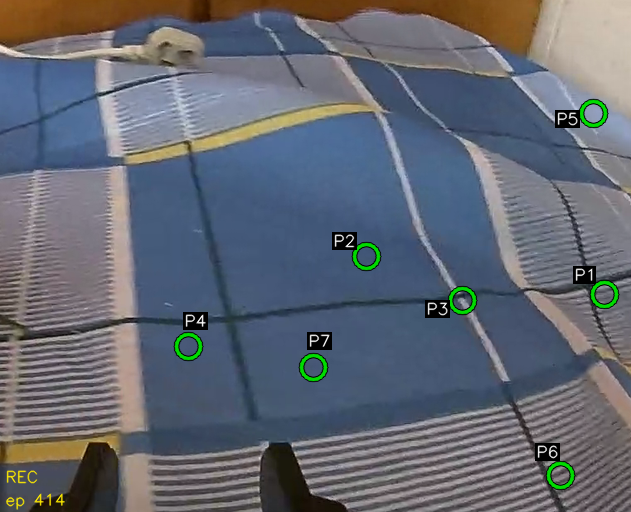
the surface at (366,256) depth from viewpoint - 21.3 centimeters
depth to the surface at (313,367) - 16.6 centimeters
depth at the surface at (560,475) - 14.9 centimeters
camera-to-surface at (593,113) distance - 39.7 centimeters
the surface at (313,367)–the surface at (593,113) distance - 38.1 centimeters
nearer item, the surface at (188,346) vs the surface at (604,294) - The surface at (188,346)
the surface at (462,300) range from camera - 20.4 centimeters
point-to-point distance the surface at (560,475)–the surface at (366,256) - 11.5 centimeters
